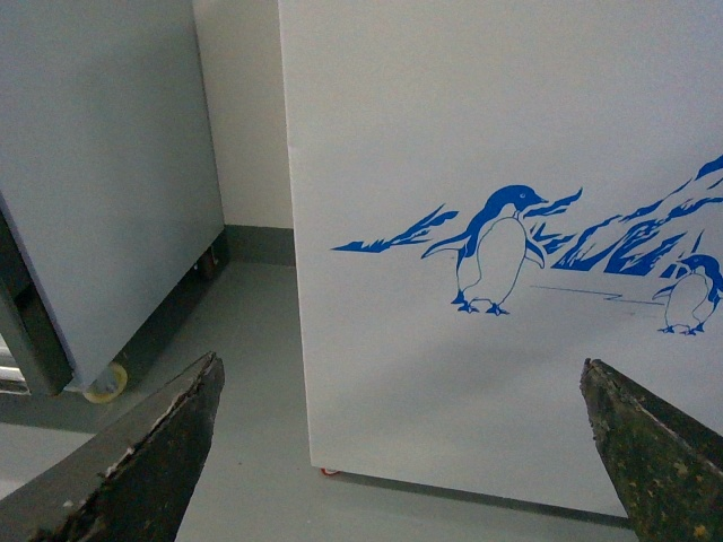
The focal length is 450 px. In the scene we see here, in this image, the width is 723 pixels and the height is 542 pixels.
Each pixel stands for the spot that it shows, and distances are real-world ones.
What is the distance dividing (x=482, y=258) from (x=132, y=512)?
1.169 ft

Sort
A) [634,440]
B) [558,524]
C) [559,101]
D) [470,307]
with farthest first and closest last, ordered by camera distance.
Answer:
1. [558,524]
2. [470,307]
3. [559,101]
4. [634,440]

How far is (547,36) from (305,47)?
0.170 m

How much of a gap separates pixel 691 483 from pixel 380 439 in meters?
0.502

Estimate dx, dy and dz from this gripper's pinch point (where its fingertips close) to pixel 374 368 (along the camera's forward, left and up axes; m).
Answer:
(0.377, -0.005, -0.075)

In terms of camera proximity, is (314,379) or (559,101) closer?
(559,101)

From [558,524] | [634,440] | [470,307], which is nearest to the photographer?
[634,440]

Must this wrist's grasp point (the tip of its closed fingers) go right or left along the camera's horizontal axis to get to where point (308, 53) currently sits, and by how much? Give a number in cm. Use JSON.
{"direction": "left", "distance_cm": 4.8}

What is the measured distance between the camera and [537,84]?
0.318 meters

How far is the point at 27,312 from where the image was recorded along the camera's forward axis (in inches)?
22.18

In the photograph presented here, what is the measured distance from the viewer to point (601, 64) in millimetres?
307

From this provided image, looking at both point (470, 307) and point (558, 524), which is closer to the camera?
point (470, 307)

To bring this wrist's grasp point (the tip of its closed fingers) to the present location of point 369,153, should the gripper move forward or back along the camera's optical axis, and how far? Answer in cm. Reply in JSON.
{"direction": "forward", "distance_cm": 26.2}

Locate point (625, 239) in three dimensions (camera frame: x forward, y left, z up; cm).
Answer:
(35.9, -21.2, 3.0)

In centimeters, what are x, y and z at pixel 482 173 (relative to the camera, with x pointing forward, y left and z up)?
(35.5, -9.6, 8.2)

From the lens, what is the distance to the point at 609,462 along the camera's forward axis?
3.51 inches

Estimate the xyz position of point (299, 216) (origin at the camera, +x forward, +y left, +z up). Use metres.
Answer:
(0.404, 0.055, 0.055)

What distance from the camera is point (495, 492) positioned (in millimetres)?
561

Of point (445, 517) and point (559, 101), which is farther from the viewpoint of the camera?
point (445, 517)

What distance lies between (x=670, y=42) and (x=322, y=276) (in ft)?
1.039

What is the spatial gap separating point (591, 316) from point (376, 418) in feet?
0.847

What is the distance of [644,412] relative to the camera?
0.080 meters

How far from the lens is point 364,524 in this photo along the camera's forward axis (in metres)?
0.556

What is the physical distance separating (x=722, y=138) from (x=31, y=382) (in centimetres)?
80.4

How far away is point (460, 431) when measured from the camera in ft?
1.659

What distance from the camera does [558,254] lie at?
376 millimetres

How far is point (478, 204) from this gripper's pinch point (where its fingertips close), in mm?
292
